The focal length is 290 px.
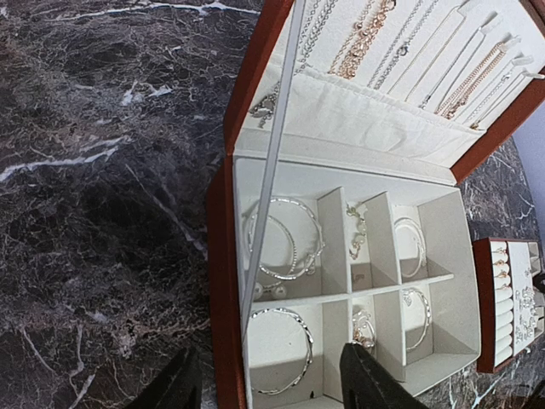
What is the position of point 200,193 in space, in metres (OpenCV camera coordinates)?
(-0.048, -0.008, 0.211)

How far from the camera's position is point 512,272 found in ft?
0.89

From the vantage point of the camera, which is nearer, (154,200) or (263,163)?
(263,163)

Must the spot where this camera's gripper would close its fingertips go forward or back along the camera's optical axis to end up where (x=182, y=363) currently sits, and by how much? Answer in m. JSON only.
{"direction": "back", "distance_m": 0.018}

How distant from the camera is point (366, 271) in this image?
0.24 m

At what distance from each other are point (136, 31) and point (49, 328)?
0.870 ft

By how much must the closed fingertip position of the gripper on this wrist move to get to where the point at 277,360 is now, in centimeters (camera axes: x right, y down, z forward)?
(0.6, 6.0, 10.2)

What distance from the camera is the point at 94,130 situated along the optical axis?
19.2 cm

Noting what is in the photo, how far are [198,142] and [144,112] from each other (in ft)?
0.17

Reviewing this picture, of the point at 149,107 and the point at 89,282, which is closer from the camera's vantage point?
the point at 89,282

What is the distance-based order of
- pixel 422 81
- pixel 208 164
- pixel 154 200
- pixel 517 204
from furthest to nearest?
pixel 517 204
pixel 208 164
pixel 154 200
pixel 422 81

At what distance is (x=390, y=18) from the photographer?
0.12m

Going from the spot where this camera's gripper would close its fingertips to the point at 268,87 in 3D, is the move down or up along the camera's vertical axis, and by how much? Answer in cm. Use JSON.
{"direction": "up", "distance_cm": 11.6}

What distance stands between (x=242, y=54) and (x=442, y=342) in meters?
0.36

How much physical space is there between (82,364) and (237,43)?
0.31 m

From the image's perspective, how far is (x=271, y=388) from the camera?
186mm

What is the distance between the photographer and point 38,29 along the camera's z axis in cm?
19.1

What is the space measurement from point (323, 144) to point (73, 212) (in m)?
0.18

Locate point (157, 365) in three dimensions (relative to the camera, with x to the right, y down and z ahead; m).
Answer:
(-0.071, 0.106, 0.164)

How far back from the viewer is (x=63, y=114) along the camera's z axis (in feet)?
0.61

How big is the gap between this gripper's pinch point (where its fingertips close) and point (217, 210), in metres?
0.10

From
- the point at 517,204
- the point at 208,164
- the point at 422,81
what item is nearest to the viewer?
the point at 422,81

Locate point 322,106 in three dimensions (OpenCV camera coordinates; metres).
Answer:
(0.034, -0.059, 0.164)

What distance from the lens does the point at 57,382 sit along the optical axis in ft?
0.44

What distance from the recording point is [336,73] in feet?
0.48

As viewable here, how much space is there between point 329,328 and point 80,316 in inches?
7.06

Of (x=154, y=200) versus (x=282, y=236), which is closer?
(x=154, y=200)
